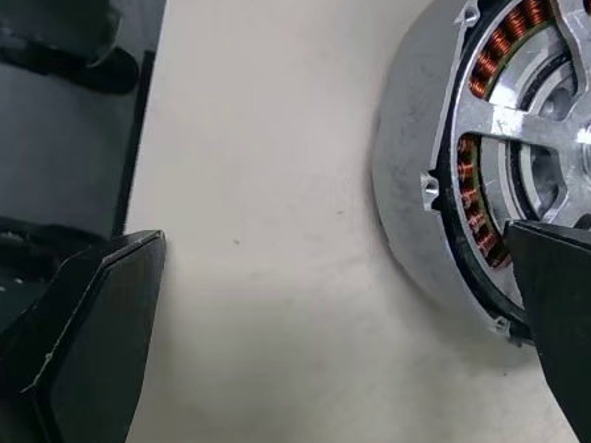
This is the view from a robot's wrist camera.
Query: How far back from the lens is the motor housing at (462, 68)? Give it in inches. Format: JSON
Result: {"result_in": 4.0}
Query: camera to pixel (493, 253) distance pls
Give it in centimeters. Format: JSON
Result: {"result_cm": 11.0}
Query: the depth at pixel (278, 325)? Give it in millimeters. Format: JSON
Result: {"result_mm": 119}
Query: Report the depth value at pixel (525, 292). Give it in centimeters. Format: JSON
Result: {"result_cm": 9.5}
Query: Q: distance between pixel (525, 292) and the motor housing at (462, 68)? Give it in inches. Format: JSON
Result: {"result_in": 1.7}
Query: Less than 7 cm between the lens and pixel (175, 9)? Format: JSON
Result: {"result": false}
